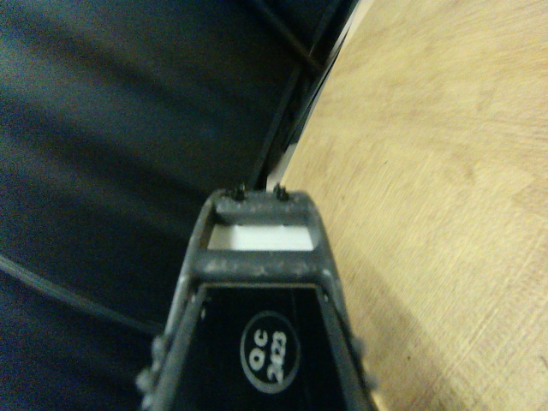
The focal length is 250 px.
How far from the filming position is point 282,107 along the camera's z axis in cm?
50.9

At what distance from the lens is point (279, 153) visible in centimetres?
52.4

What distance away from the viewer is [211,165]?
0.515 meters

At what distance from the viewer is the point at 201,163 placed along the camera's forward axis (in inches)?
20.34

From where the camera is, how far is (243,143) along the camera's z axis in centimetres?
50.9
